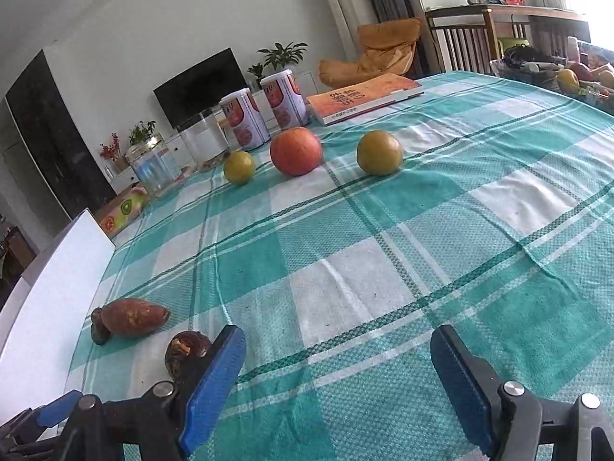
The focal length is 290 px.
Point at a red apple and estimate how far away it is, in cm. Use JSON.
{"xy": [296, 148], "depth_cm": 34.2}
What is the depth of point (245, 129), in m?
0.502
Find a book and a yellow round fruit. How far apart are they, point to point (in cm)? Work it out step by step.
Book: pixel (338, 105), depth ≈ 49.5 cm
Yellow round fruit: pixel (378, 152), depth ≈ 28.1 cm
Gap across the image ≈ 17.5 cm
Depth gap = 49.5 - 28.1 = 21.4 cm
Total distance = √(gap across the image² + depth gap²) = √(17.5² + 21.4²) = 27.6 cm
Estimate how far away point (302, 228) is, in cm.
27.9
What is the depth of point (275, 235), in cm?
28.4
